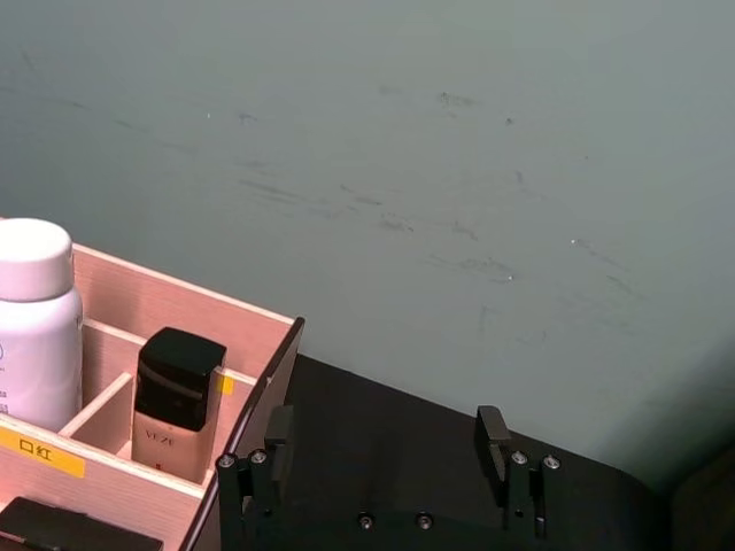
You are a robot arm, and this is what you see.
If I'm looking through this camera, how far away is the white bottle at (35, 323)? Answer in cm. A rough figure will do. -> The camera is 20 cm from the white bottle at (35, 323).
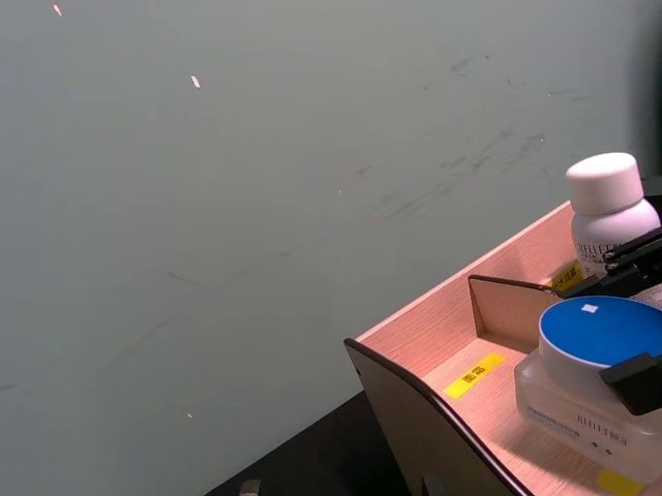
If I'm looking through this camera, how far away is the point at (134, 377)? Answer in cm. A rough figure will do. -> The camera is 37 cm from the point at (134, 377).
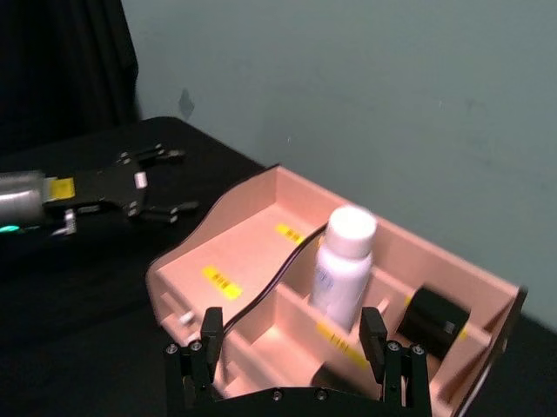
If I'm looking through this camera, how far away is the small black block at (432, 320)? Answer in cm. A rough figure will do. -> The camera is 24 cm from the small black block at (432, 320).
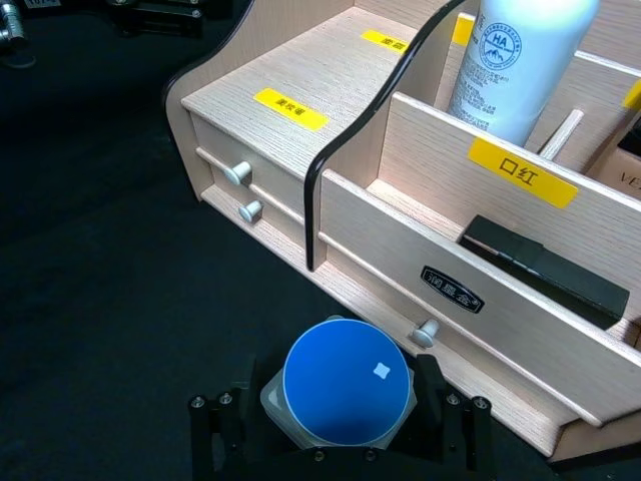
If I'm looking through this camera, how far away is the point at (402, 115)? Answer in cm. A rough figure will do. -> The camera is 21 cm from the point at (402, 115).
